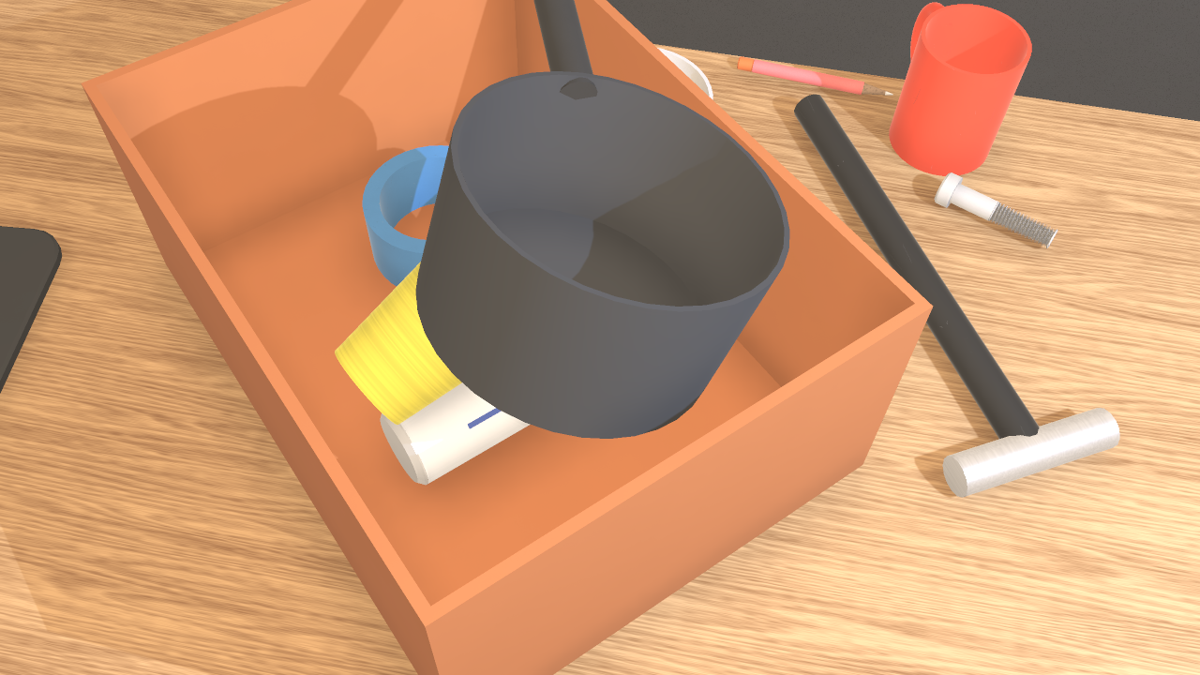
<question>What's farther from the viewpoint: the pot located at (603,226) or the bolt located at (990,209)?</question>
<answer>the bolt</answer>
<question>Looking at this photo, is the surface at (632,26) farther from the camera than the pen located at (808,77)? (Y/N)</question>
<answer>N</answer>
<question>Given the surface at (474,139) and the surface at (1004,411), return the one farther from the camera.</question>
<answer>the surface at (1004,411)</answer>
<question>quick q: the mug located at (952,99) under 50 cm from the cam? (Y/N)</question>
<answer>N</answer>
